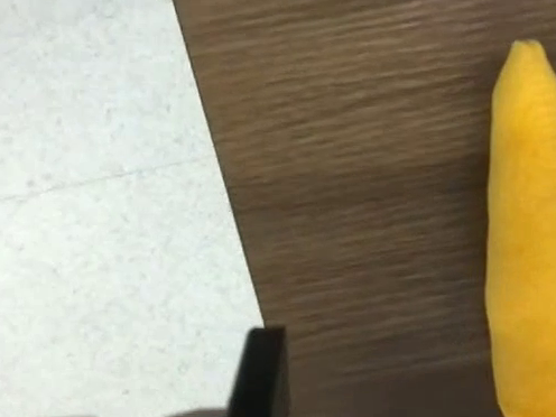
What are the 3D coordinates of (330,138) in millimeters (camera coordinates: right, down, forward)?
(16, -21, 248)

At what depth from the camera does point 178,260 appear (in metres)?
1.070

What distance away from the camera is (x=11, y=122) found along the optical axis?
1.052 m

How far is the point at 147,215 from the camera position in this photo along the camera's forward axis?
1.057 metres

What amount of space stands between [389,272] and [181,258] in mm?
826

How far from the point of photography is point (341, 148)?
0.248 meters

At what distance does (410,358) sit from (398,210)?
5.2 cm

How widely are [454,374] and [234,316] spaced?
82.9 cm

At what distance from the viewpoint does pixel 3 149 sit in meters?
1.066

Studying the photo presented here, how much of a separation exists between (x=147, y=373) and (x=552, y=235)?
984 mm

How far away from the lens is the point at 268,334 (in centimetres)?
15.1

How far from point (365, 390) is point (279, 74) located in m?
0.109

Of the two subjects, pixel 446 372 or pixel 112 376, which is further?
pixel 112 376

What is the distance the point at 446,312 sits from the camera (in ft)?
0.851

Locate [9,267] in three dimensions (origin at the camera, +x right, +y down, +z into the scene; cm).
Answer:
(-34.7, 7.9, 111.9)

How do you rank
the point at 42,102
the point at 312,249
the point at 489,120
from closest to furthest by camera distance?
the point at 489,120 < the point at 312,249 < the point at 42,102

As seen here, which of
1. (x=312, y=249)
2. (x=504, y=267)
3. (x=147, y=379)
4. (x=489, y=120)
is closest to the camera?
(x=504, y=267)

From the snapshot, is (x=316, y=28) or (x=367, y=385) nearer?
(x=316, y=28)

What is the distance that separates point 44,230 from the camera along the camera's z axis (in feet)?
3.582

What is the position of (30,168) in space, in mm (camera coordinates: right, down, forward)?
(-302, -47, 1067)

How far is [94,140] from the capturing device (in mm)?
1039

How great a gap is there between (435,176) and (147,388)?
961 mm

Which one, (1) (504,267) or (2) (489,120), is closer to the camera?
(1) (504,267)
